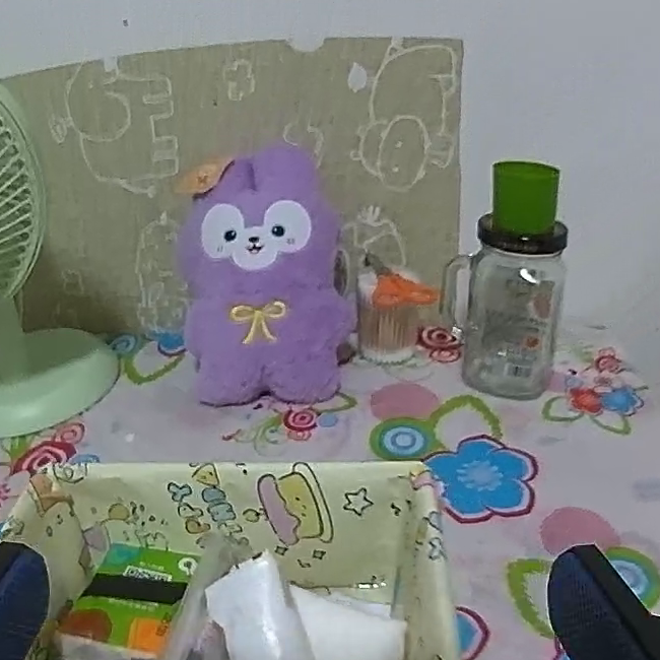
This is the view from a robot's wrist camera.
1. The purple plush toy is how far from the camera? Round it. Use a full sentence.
Relative to the camera, the purple plush toy sits at a depth of 19 in.
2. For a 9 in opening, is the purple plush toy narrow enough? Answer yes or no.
yes
